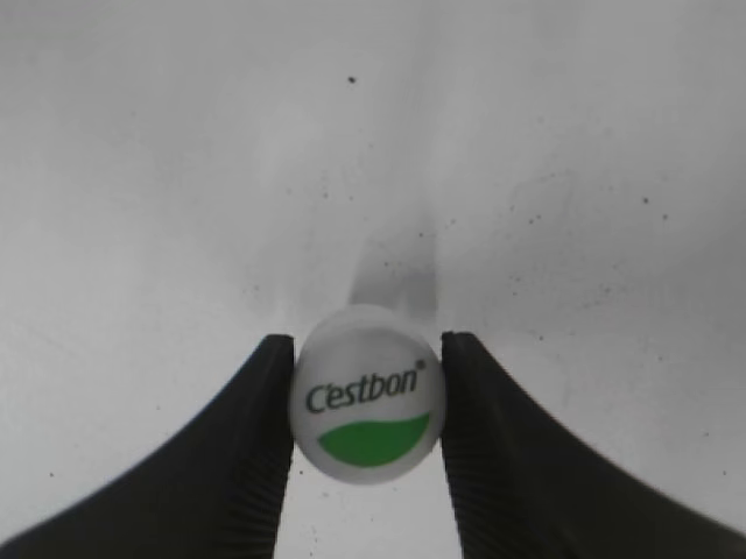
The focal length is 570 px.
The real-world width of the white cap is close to 2.8 centimeters.
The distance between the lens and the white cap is 10.4 centimeters.
